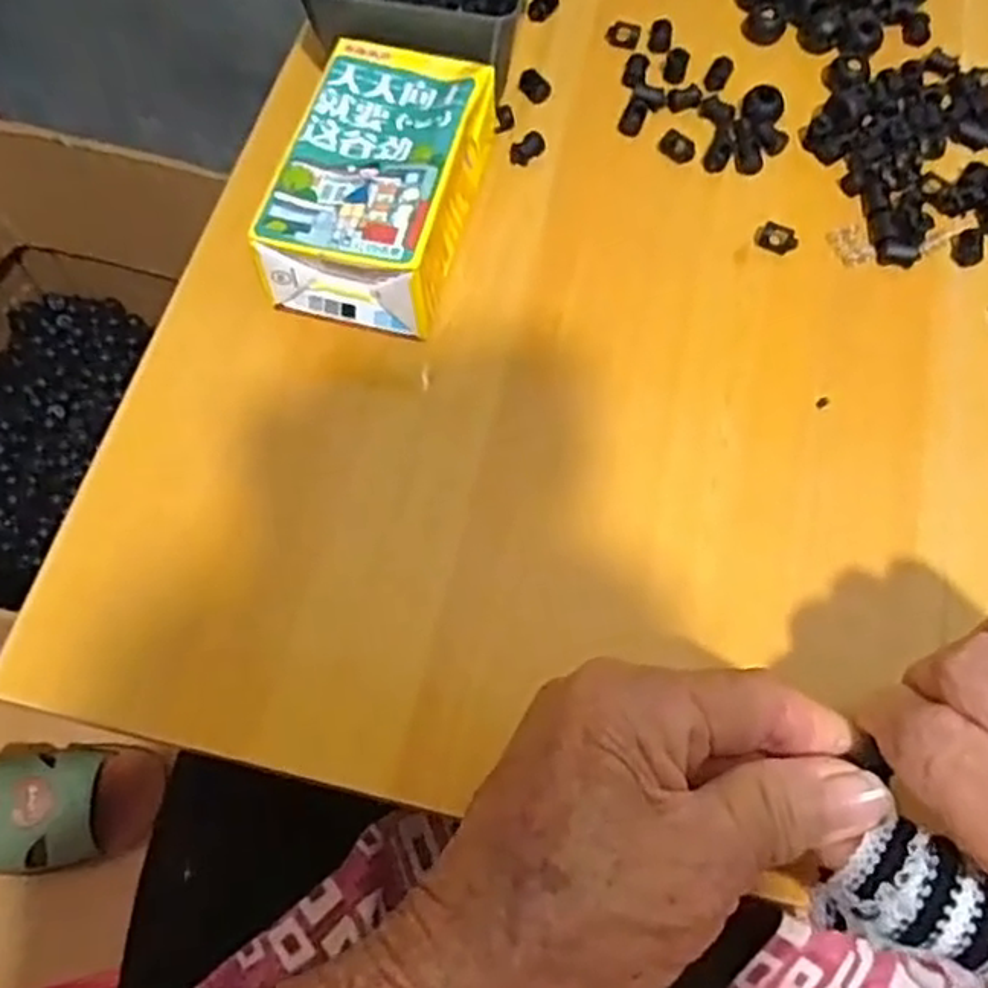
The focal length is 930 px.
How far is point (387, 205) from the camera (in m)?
0.34
